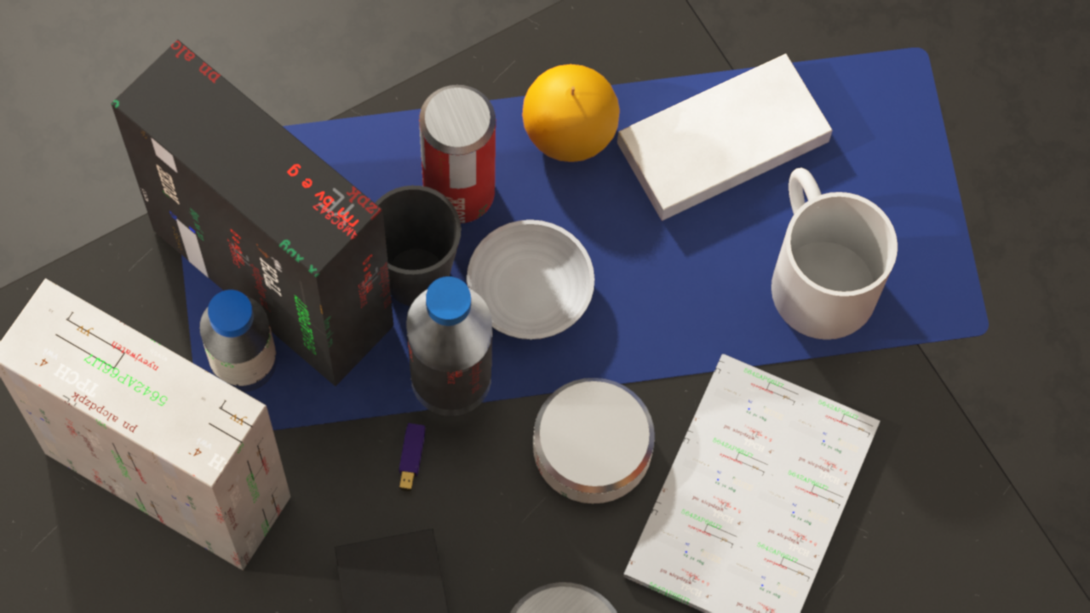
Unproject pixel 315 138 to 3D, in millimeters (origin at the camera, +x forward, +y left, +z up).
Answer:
(1815, 172, 126)

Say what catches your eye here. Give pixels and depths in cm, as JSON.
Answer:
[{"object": "bowl", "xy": [531, 278], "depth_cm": 177.6}, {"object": "bottle", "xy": [450, 347], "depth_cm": 162.4}]

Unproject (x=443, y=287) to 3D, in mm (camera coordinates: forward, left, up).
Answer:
(1600, 67, 13)

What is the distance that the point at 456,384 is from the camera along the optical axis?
1.676 metres

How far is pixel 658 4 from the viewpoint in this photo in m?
1.862

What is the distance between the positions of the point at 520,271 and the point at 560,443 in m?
0.147

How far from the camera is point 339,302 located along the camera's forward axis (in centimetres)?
161.7

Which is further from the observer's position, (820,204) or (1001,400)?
(1001,400)

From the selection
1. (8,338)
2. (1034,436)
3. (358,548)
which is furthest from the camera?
(1034,436)

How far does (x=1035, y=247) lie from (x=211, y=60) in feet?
3.076

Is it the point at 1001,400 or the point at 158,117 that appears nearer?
the point at 158,117

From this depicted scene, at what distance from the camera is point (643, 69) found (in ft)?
6.047

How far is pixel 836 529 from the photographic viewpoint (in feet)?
5.648

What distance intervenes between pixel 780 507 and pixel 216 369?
1.345 feet

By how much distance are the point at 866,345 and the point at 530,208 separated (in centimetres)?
26.7

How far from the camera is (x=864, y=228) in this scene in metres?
1.745

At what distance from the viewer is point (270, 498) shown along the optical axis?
1.664m

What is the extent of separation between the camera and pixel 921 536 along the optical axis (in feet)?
5.648
